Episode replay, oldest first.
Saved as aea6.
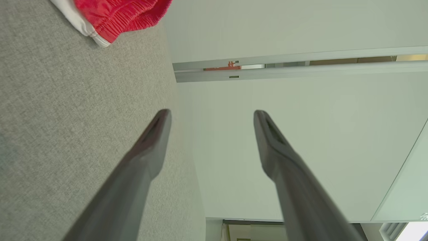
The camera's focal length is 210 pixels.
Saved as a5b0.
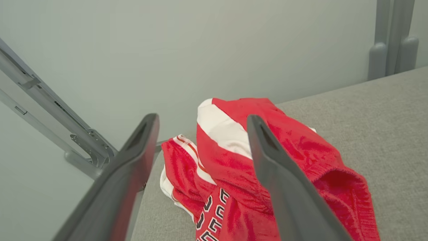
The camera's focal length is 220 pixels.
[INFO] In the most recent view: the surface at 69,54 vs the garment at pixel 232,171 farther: the surface at 69,54
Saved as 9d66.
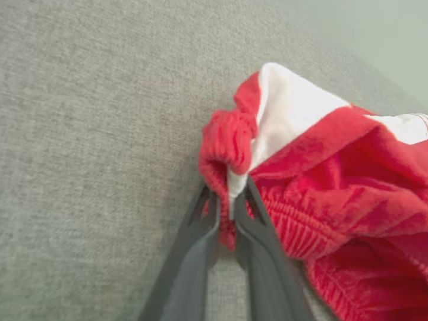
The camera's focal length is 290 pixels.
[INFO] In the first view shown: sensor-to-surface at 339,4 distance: 590 millimeters
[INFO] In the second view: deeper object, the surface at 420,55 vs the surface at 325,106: the surface at 420,55
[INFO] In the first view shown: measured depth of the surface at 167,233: 351 millimeters
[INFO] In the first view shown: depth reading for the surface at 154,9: 238 millimeters
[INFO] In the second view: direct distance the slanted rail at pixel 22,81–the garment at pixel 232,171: 746 millimeters
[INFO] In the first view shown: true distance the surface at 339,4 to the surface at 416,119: 597 millimeters
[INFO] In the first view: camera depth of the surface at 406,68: 700 millimeters
